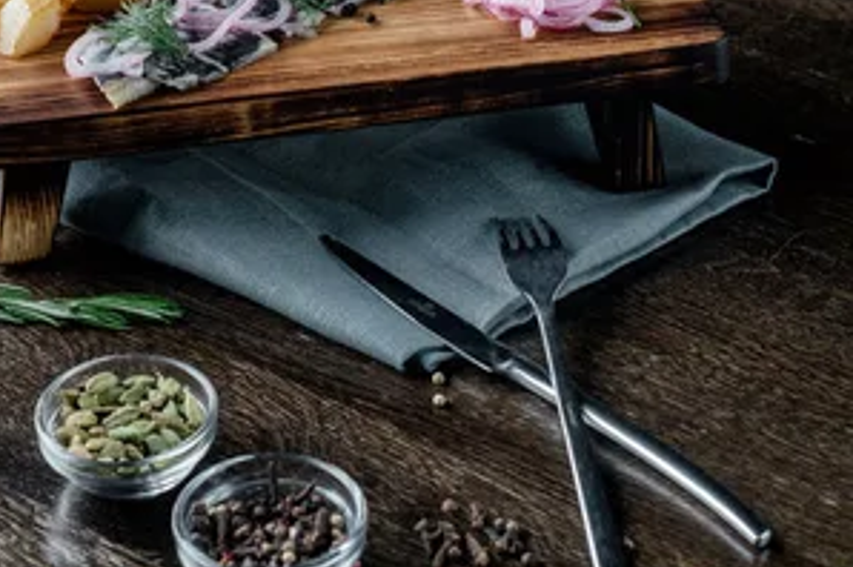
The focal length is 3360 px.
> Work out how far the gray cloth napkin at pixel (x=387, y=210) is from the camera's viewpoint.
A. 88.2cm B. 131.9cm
B
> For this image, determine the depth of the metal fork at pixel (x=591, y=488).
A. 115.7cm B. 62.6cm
A
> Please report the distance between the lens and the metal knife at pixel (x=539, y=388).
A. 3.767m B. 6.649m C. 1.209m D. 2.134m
C
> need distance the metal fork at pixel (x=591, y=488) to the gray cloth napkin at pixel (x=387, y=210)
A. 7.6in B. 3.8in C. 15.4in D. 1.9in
A
